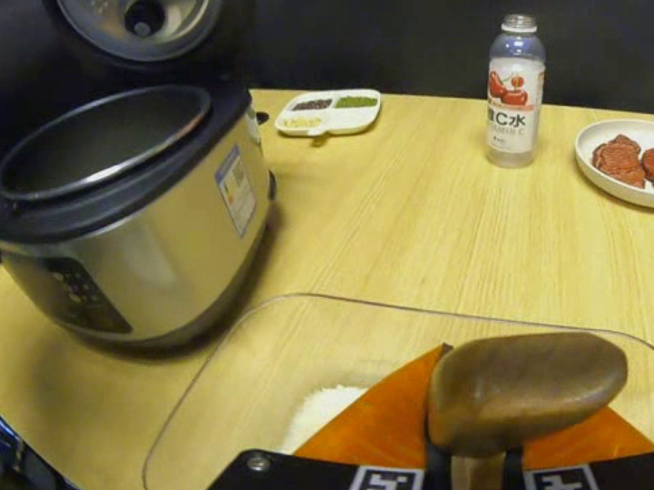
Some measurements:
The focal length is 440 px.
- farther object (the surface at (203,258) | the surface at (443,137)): the surface at (443,137)
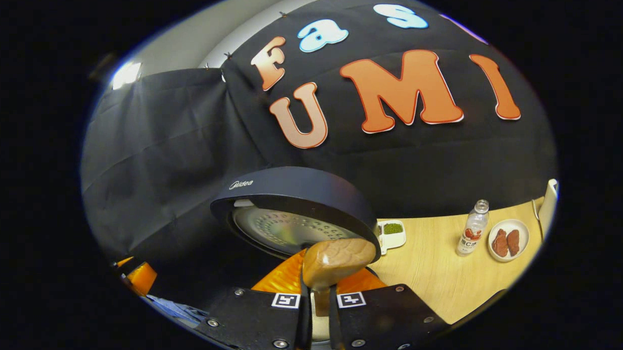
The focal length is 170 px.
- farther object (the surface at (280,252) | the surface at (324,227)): the surface at (280,252)
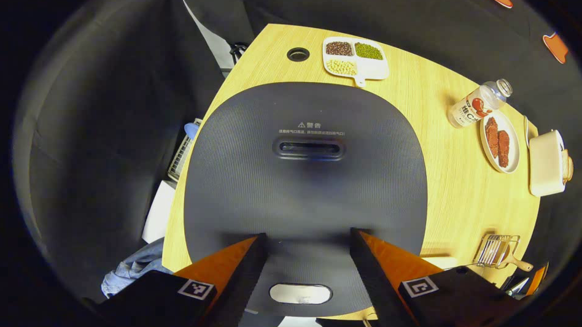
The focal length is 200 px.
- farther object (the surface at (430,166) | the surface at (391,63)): the surface at (391,63)
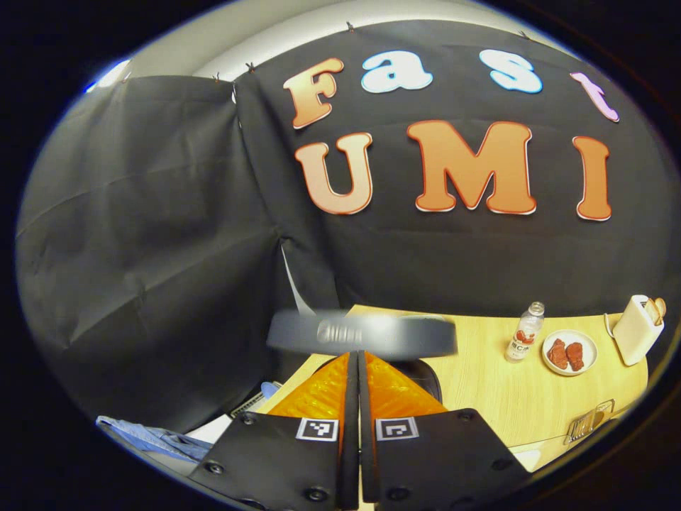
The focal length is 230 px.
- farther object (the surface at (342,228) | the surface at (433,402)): the surface at (342,228)
